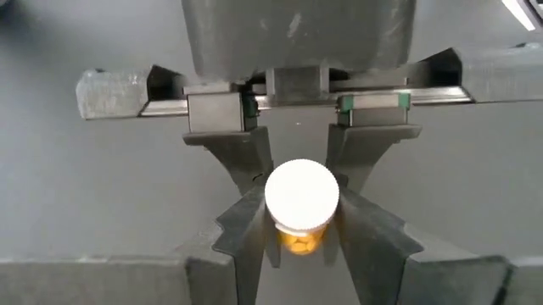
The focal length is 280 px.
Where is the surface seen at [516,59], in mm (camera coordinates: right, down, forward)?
(81, -32, 92)

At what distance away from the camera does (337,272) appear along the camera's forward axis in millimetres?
187

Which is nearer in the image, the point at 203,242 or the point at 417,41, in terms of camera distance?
the point at 203,242

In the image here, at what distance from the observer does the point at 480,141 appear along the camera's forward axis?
0.734 feet

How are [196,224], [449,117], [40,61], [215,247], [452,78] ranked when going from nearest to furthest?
1. [215,247]
2. [452,78]
3. [196,224]
4. [449,117]
5. [40,61]

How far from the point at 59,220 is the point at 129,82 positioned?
18.3 cm

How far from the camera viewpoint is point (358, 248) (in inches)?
3.24

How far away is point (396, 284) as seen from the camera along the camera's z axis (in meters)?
0.061

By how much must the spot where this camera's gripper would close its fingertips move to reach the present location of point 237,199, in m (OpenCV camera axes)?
(-0.039, 0.015, 0.107)

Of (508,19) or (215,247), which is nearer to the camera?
(215,247)

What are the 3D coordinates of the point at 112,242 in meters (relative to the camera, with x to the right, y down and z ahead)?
(-0.123, 0.066, 0.207)

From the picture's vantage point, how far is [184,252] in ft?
0.198

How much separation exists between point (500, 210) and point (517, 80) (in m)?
0.149

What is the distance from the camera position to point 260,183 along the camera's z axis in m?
0.124

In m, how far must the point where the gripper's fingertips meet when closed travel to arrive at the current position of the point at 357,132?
0.036

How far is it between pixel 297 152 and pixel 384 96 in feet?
0.425

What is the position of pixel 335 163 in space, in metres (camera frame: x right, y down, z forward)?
(0.026, 0.003, 0.118)

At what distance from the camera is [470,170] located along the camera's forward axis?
213mm

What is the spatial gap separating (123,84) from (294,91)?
0.212 feet

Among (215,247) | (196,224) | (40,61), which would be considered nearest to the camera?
(215,247)

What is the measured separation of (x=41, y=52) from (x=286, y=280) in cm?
36.4

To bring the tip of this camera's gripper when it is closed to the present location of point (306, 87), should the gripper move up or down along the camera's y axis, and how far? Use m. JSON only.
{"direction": "up", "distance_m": 0.043}

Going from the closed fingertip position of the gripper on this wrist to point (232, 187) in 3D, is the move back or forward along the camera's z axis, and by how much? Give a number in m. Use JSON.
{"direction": "forward", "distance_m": 0.112}

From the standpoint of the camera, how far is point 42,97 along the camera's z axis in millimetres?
280

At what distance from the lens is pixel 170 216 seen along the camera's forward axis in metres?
0.214

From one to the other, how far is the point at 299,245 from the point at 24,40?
0.412 metres

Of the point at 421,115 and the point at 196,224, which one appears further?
the point at 421,115
